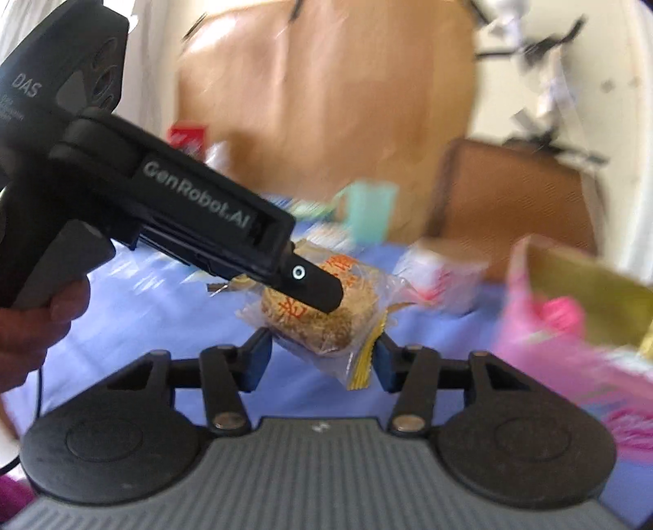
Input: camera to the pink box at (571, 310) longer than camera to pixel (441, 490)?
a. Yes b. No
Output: a. Yes
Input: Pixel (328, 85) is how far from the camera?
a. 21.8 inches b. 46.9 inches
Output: a. 21.8 inches
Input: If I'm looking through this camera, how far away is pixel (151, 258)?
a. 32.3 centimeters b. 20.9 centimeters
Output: a. 32.3 centimeters
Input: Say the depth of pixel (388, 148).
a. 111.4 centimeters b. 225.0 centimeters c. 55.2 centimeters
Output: c. 55.2 centimeters
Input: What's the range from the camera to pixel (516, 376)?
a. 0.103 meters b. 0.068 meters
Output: b. 0.068 meters
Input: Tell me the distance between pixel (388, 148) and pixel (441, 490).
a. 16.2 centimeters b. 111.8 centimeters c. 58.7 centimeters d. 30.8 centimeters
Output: c. 58.7 centimeters
